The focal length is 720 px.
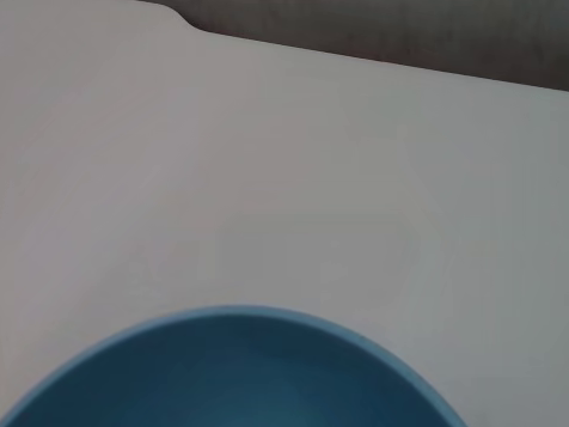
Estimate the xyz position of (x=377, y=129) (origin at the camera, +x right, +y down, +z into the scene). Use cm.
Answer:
(6.0, -5.4, 46.3)

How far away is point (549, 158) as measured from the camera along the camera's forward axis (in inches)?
16.71

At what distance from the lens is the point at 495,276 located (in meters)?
0.377

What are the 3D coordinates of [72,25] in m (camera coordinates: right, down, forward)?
(-0.167, -0.149, 0.592)

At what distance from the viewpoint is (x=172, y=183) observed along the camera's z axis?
45.5cm

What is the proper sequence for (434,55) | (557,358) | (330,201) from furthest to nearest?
(434,55), (330,201), (557,358)

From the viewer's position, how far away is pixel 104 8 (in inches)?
23.74

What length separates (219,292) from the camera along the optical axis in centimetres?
39.5

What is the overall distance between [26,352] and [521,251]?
26.6 cm

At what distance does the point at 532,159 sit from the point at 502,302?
104mm

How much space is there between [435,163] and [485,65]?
0.438 feet

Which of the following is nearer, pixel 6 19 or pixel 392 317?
pixel 392 317

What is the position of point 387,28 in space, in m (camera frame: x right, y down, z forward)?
(0.077, -0.138, 0.538)

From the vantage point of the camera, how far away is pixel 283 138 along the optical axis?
1.540 feet

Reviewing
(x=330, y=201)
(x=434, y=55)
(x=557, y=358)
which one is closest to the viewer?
(x=557, y=358)

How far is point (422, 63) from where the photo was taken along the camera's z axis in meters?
0.550

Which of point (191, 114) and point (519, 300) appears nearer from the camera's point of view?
point (519, 300)

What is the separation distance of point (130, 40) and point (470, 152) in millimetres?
281

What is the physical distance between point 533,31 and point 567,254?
186 mm

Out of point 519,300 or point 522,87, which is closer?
point 519,300

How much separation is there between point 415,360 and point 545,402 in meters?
0.063

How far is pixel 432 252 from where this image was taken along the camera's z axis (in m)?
0.393

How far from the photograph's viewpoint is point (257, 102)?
498 mm
